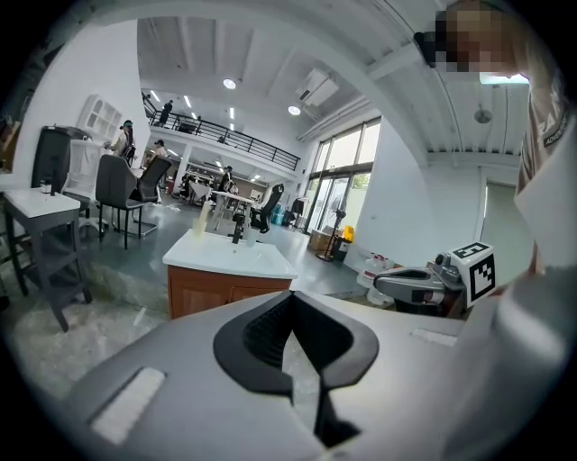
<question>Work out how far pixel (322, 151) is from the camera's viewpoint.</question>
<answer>496.4 centimeters.</answer>
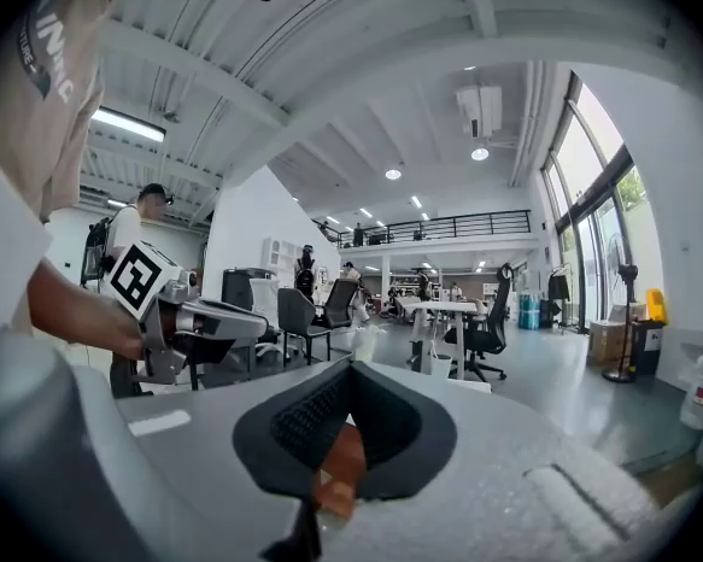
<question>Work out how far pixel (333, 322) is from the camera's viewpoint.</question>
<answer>194.1 centimeters.</answer>
